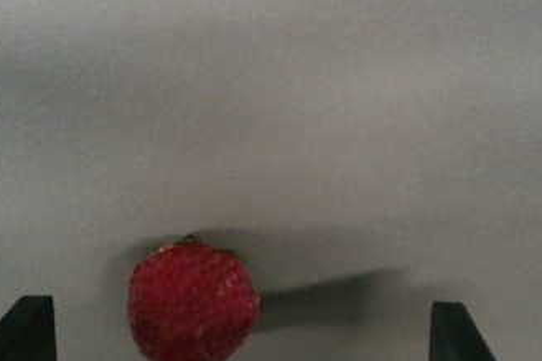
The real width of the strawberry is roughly 31 millimetres.
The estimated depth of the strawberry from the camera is 148 millimetres.
